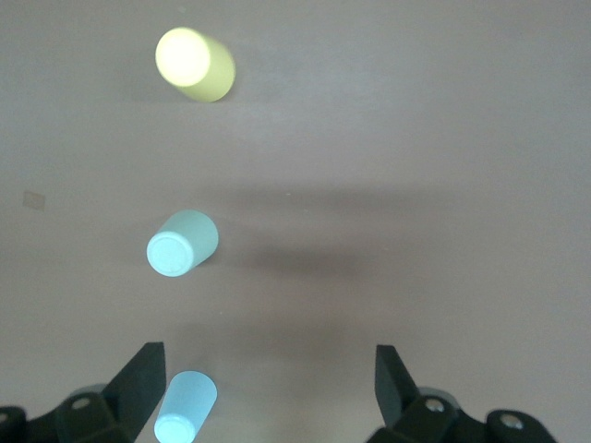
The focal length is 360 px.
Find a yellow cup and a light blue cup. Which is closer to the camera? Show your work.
Yellow cup: at (194, 62), depth ~ 36.5 cm
Light blue cup: at (187, 239), depth ~ 42.0 cm
Comparison: 36.5 < 42.0
Closer to the camera: yellow cup
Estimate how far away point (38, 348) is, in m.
0.55
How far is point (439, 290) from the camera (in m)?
0.51
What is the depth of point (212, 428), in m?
0.58
